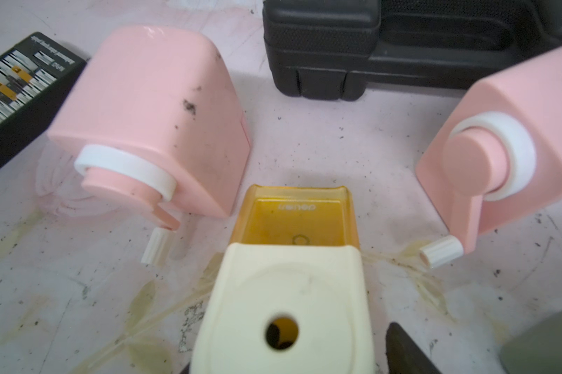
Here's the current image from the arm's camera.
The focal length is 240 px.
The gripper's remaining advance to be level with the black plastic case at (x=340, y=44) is 4.2 in.
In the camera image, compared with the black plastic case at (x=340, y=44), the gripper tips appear lower.
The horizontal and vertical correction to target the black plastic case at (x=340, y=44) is 0.7 in to the right and 4.1 in up.
